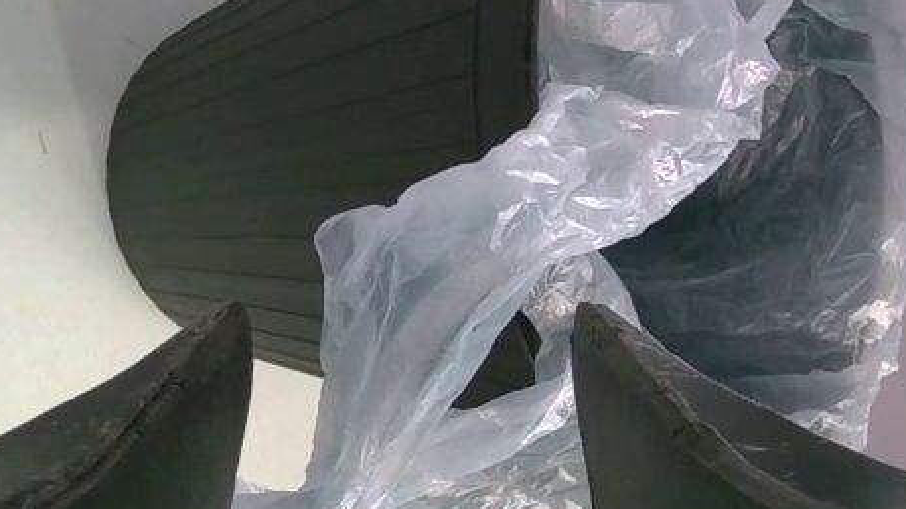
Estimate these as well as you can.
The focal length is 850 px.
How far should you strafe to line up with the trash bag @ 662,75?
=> Right 59 mm.
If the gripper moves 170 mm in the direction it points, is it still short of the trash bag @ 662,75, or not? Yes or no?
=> No.
